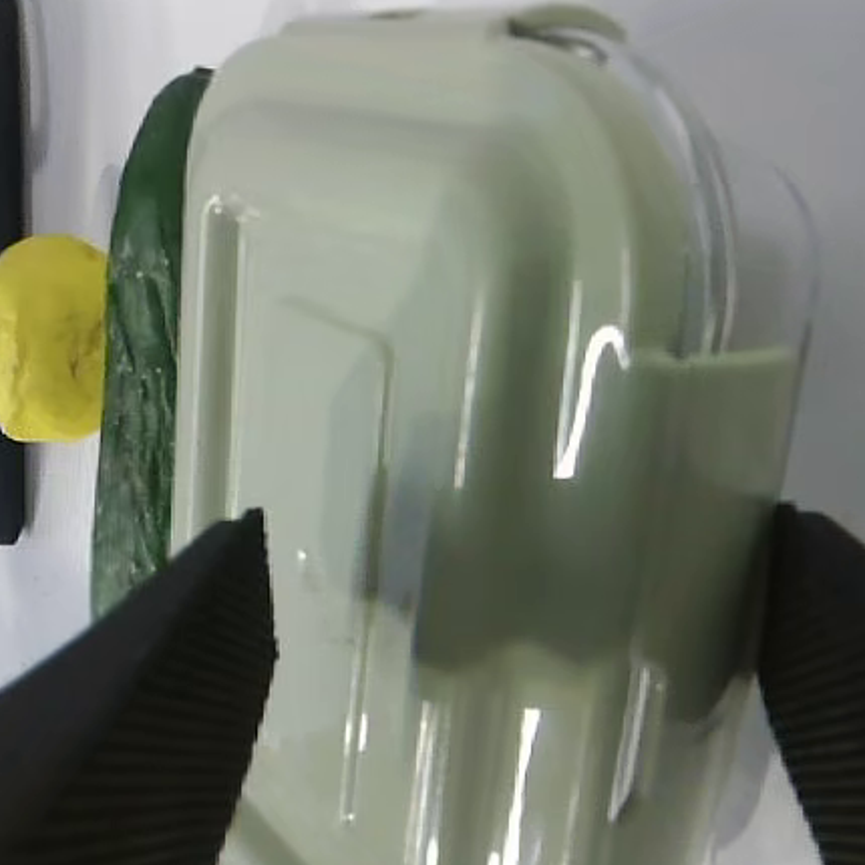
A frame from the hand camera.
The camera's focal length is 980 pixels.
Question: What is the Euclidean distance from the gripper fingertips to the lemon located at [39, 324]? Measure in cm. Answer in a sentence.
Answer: The distance from the fingertips to the lemon located at [39, 324] is 23.2 centimeters.

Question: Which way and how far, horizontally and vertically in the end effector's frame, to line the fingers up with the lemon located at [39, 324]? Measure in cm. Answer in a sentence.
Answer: To center the lemon located at [39, 324] on the tool axis, the gripper moves 13.8 centimeters to the left and 3.7 centimeters down.

